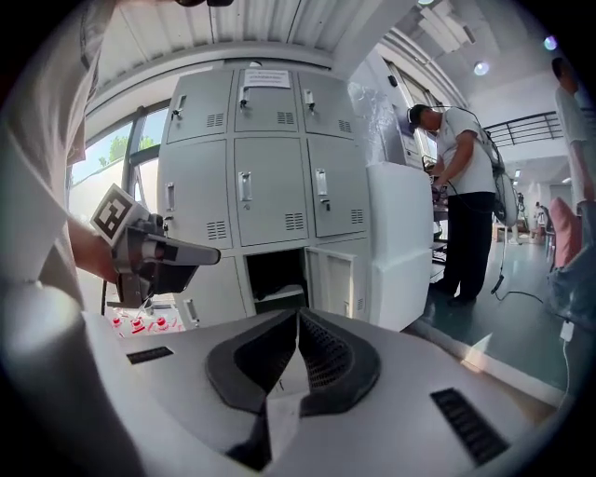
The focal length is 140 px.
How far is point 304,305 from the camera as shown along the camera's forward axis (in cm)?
69.1

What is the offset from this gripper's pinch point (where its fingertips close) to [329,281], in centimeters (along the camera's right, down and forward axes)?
(10.4, 8.8, 34.5)

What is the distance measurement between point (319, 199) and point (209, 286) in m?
0.55

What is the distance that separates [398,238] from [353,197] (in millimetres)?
327

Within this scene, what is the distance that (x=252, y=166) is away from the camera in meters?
0.48

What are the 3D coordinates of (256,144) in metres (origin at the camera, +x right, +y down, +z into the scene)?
(-0.168, -0.367, 0.475)

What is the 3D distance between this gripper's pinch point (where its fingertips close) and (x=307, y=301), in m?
0.56

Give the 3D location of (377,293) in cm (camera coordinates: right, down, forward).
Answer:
(39.7, 27.9, 64.1)

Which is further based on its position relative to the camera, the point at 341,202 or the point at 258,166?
the point at 341,202

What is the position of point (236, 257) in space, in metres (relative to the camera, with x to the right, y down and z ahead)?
(-0.236, 0.068, 0.494)

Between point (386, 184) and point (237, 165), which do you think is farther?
point (386, 184)

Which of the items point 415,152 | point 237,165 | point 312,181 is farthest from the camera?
point 415,152

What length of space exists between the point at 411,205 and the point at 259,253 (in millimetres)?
829

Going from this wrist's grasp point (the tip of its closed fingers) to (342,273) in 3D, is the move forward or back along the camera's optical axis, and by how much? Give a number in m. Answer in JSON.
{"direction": "forward", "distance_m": 0.288}

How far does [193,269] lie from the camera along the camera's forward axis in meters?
0.18

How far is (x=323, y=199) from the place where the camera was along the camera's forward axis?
0.55 metres

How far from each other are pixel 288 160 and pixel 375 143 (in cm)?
56.0

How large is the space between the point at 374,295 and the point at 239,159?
0.88 metres

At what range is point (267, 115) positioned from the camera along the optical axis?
0.47m

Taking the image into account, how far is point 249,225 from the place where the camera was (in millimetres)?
498

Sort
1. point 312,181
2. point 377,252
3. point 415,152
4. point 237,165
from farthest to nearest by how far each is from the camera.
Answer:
1. point 415,152
2. point 377,252
3. point 312,181
4. point 237,165

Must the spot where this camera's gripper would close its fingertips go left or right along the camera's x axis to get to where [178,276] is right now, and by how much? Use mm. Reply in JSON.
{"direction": "left", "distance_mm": 177}

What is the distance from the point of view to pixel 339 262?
399mm

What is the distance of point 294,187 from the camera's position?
532 mm

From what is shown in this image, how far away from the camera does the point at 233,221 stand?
48.1 cm

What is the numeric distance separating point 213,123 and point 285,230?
0.53 meters
